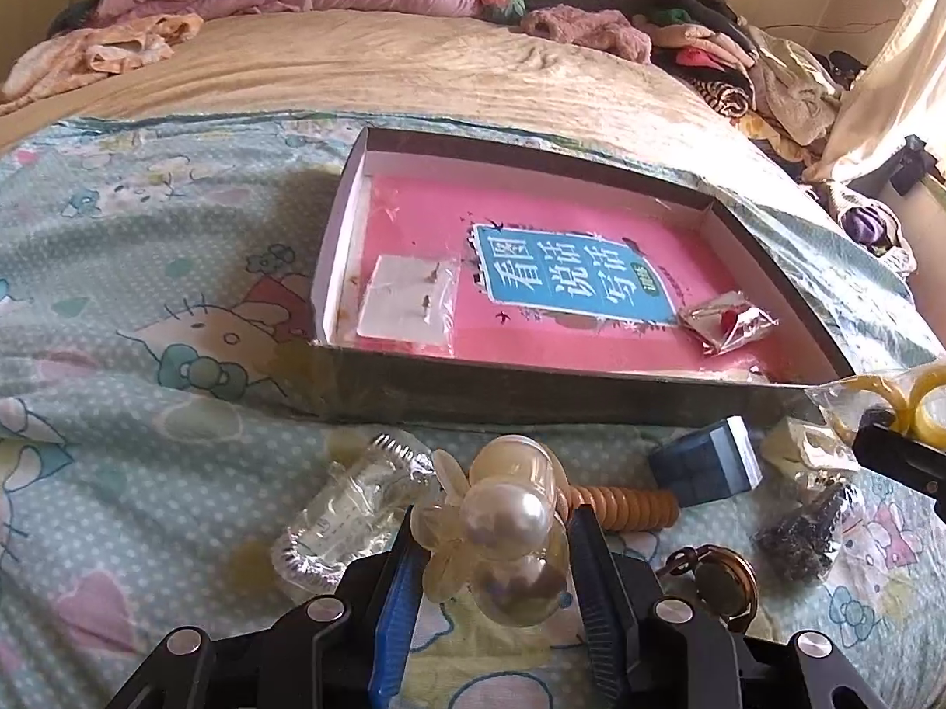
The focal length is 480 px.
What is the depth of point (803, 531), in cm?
19.3
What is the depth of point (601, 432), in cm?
20.5
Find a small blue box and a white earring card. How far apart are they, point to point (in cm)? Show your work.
Small blue box: at (708, 463), depth ≈ 17.8 cm
White earring card: at (409, 300), depth ≈ 21.3 cm
Offset in the image plane ≈ 14.3 cm
Depth offset = 21.3 − 17.8 = 3.5 cm
Distance = √(offset in the image plane² + depth offset²) = √(14.3² + 3.5²) = 14.7 cm
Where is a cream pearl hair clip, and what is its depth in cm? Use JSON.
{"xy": [506, 517], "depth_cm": 10.5}
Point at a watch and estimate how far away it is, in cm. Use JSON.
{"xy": [720, 579], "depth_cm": 16.7}
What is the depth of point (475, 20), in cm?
108.6
